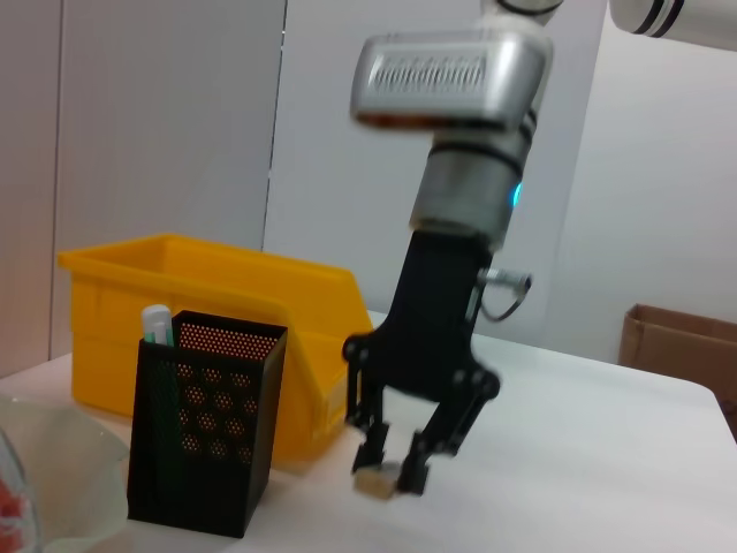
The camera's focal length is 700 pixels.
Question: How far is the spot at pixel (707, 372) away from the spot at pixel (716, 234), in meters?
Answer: 0.526

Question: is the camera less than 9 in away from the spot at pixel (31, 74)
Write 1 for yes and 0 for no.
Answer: 0

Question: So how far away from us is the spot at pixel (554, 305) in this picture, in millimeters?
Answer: 2890

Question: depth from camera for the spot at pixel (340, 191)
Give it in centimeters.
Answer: 96.1

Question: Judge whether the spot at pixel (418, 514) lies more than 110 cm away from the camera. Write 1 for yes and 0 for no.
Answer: 0

